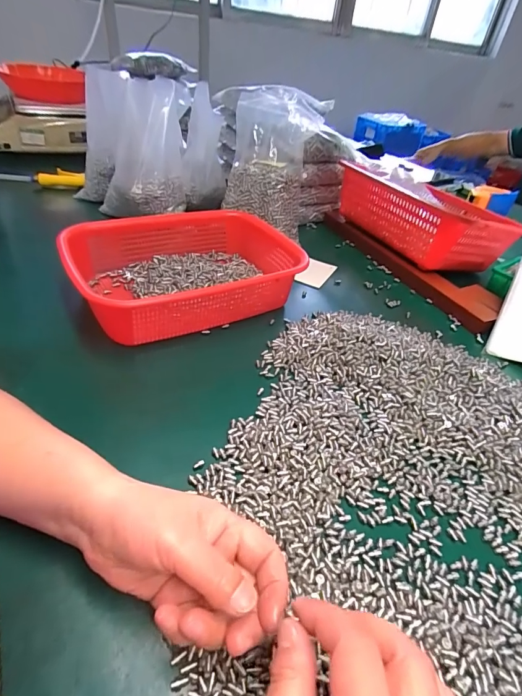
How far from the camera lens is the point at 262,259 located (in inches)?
23.88

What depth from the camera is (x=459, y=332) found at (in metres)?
0.533

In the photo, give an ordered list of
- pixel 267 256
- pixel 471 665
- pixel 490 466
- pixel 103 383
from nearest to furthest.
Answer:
1. pixel 471 665
2. pixel 490 466
3. pixel 103 383
4. pixel 267 256

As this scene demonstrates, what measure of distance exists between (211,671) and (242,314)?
35.7cm

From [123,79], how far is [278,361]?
592 mm

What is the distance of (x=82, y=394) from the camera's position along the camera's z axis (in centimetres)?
41.9

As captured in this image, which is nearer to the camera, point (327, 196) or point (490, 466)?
point (490, 466)

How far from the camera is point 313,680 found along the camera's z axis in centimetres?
16.7

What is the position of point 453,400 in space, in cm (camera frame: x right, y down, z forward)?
(21.0, 5.7, 41.1)

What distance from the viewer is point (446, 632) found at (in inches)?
9.62

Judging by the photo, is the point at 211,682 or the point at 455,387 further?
the point at 455,387

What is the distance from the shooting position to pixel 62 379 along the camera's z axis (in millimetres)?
415

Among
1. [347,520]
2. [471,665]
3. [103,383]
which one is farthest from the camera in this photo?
[103,383]

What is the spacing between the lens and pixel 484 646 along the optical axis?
0.239 m

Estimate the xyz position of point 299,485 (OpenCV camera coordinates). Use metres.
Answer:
(0.032, 0.114, 0.313)

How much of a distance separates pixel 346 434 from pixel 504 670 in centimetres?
18.7

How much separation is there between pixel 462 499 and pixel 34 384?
0.437m

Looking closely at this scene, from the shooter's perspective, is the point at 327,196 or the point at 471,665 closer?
the point at 471,665

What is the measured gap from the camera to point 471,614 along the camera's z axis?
25.5 centimetres

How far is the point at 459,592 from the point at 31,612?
284mm

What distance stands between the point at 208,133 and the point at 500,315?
57.8cm

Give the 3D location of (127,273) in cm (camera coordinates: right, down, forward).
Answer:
(-19.1, -10.7, 53.9)

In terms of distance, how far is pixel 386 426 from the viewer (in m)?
0.376
